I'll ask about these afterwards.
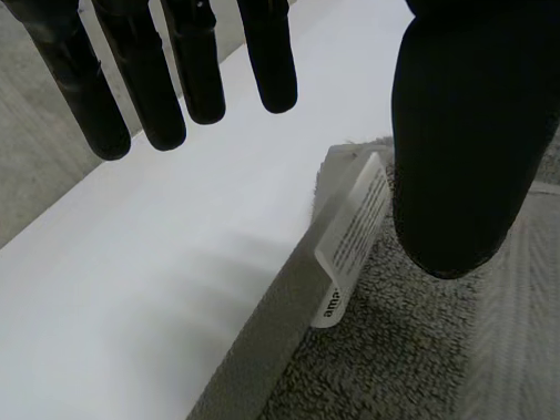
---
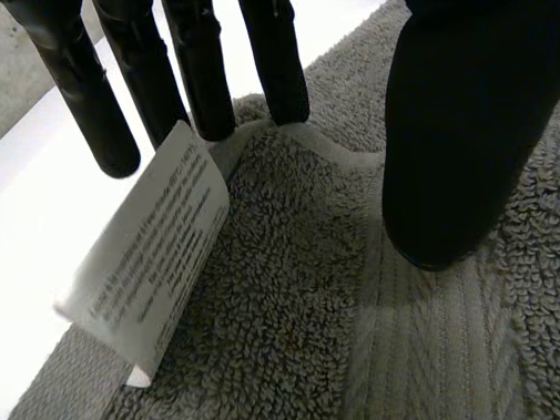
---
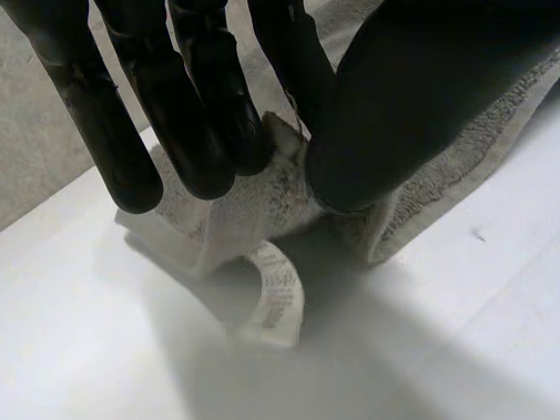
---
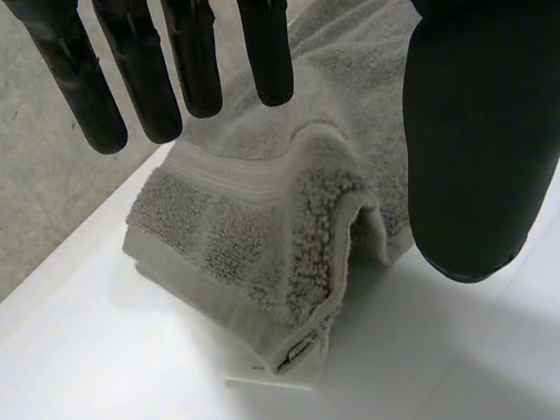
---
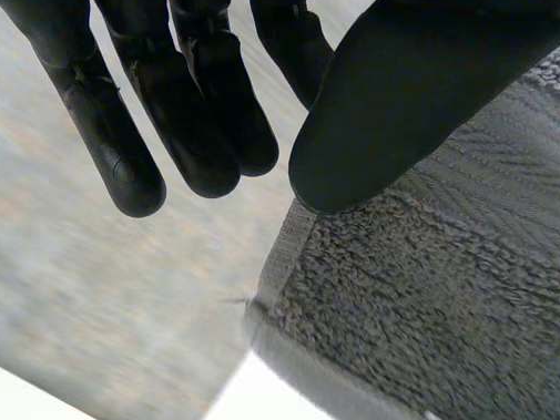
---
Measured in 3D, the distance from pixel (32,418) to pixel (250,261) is 36.1 cm.
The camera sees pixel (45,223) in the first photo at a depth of 49.6 cm.
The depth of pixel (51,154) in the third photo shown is 56.0 cm.
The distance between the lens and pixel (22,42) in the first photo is 49.8 cm.
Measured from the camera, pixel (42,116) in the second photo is 48.3 cm away.
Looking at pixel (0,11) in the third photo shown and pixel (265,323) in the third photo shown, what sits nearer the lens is pixel (265,323) in the third photo shown.
